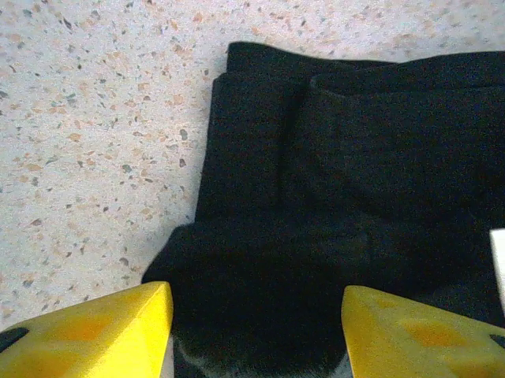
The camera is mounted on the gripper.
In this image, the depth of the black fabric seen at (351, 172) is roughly 122 mm.
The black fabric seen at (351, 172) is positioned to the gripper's right.
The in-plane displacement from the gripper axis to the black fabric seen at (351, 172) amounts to 37 mm right and 23 mm up.
